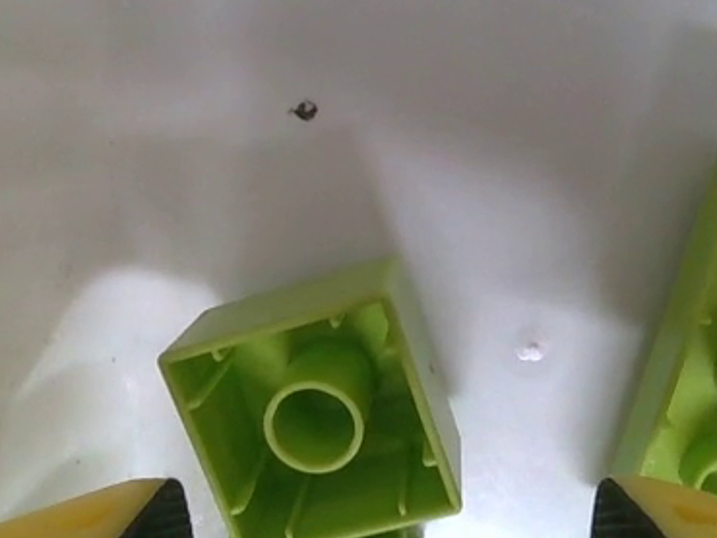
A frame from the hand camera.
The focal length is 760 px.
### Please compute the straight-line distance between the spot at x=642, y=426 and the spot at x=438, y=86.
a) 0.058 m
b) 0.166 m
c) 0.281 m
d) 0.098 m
a

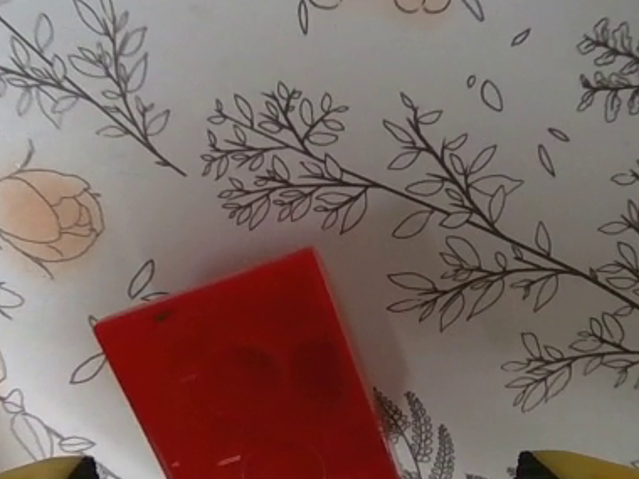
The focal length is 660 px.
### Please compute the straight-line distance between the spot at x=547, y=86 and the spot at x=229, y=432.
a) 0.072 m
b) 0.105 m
a

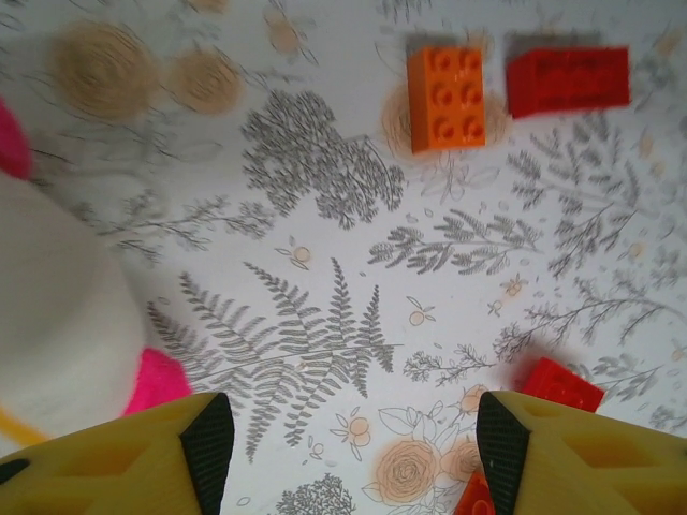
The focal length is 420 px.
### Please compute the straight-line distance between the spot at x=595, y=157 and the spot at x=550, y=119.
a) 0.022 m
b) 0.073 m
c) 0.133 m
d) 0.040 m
d

